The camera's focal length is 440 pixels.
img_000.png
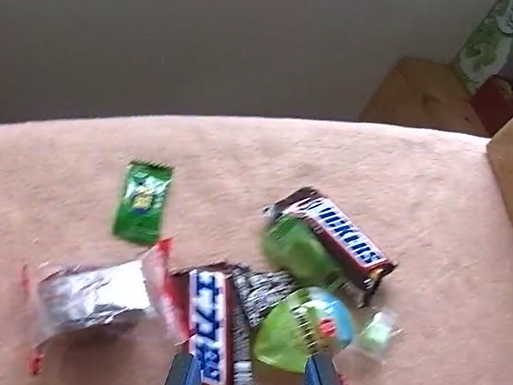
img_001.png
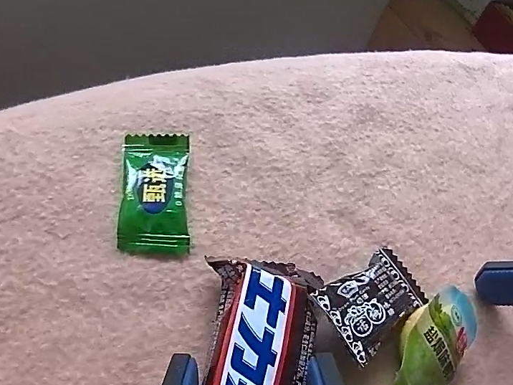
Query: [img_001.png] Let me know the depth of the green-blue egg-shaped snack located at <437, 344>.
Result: Its depth is about 13 centimeters.
